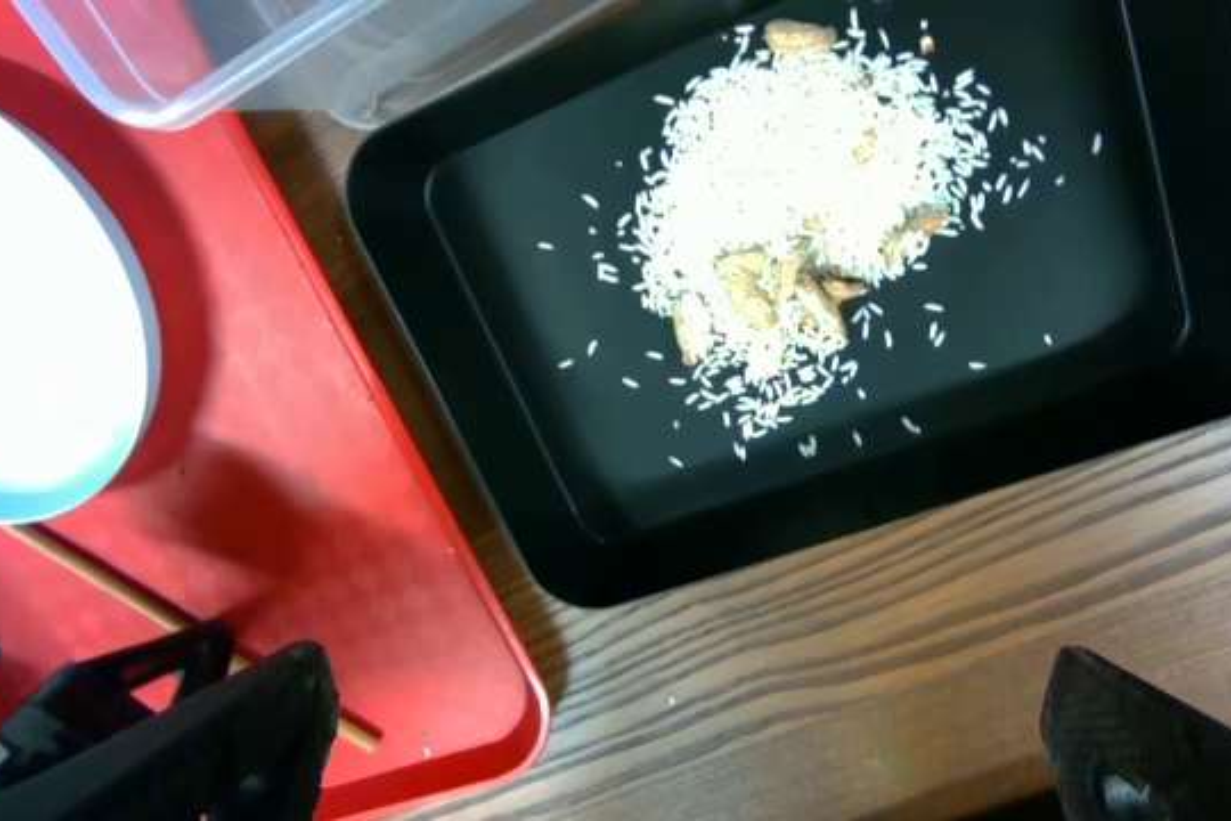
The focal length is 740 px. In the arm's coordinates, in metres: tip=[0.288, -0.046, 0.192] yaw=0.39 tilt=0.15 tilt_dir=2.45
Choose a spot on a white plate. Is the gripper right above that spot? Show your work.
White plate: pixel (60, 304)
Where the gripper would land: (726, 348)
Gap right in the picture: about -0.272 m
Gap up in the picture: about 0.011 m
Picture right, in the arm's axes = (cos(yaw), sin(yaw)) = (cos(0.39), sin(0.39)) = (0.925, 0.380)
Picture up, in the arm's axes = (-sin(yaw), cos(yaw)) = (-0.380, 0.925)
Move = gap right * picture right + gap up * picture up = -0.272 * (0.925, 0.380) + 0.011 * (-0.380, 0.925) = (-0.256, -0.093) m
Target = tip + move = (0.288, -0.046) + (-0.256, -0.093) = (0.032, -0.139) m
Distance to move = sqrt((-0.256)^2 + (-0.093)^2) = 0.272 m
Lined up (within 0.02 m)? 0.272 >= 0.02, so no
